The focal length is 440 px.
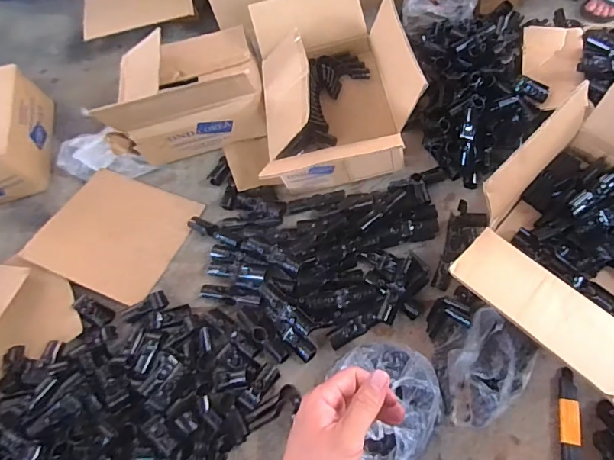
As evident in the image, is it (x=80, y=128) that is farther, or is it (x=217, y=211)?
(x=80, y=128)

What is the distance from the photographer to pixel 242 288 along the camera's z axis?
3.005ft

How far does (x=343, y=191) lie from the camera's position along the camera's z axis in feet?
3.264

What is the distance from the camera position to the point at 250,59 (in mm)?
1061

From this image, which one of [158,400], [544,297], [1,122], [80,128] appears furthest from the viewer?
[80,128]

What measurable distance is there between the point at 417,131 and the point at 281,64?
35.1 cm

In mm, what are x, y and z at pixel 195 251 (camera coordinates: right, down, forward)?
(-234, 42, 1002)

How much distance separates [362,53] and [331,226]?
0.439m

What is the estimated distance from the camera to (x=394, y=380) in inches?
29.75

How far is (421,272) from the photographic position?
86.5 cm

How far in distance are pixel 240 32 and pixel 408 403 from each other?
3.064 ft

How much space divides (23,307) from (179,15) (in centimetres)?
81.6

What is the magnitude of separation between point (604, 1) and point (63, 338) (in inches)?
61.87

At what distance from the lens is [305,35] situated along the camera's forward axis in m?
0.998

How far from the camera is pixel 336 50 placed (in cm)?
103.2

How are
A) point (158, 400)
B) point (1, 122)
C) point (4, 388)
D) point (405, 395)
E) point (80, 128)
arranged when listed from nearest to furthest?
point (405, 395) → point (158, 400) → point (4, 388) → point (1, 122) → point (80, 128)

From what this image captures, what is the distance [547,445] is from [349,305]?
41.0 cm

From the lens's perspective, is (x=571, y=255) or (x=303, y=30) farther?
(x=303, y=30)

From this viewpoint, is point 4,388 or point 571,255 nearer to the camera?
point 571,255

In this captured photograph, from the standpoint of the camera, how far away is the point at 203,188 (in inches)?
41.84

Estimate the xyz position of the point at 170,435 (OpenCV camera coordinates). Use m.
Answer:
(-0.220, 0.341, 0.808)

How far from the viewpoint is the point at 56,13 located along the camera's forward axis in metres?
1.528

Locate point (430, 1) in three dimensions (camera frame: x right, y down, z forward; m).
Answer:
(0.333, -0.620, 1.097)
